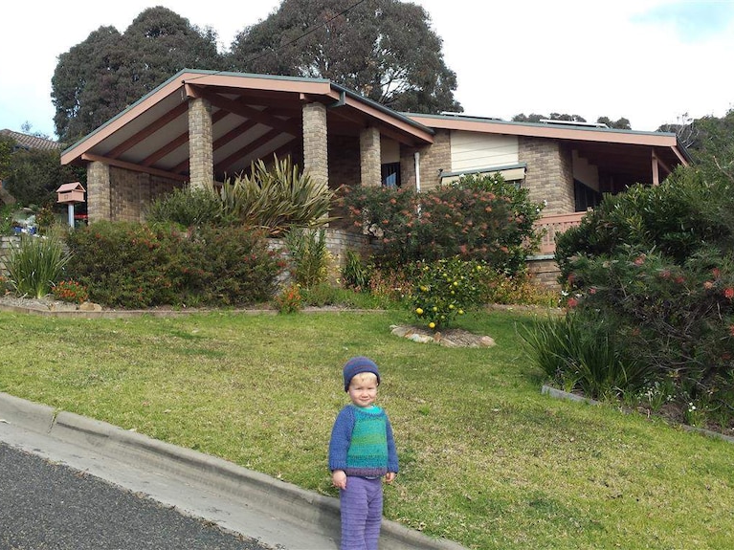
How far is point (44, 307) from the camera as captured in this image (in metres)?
10.8

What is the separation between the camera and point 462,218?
44.5 ft

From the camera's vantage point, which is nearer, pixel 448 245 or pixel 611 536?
pixel 611 536

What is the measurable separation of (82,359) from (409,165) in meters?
13.8

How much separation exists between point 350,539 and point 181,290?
8999 millimetres

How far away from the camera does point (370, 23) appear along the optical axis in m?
35.4

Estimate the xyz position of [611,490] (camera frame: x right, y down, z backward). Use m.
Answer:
(1.63, 1.44, -4.62)

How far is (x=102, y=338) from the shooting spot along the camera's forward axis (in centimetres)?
883

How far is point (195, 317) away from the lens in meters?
11.3

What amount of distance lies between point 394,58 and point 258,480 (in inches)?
1339

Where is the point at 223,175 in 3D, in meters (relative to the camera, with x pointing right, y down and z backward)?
(-4.88, -3.38, -23.26)

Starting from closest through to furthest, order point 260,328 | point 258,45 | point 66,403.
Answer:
point 66,403, point 260,328, point 258,45

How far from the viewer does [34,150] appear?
28.9 meters

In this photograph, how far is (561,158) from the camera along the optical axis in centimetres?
1800

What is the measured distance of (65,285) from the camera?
1124 centimetres

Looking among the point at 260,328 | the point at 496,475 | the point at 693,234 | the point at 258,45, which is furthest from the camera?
the point at 258,45

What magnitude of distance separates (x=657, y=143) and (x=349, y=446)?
14.7m

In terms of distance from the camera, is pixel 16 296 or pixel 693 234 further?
pixel 16 296

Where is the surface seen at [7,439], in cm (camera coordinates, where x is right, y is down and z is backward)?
(-280, 128, -528)

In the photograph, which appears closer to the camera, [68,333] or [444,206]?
[68,333]

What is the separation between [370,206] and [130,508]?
11068 mm

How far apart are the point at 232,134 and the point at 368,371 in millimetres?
18092

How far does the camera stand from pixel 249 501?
4477 millimetres
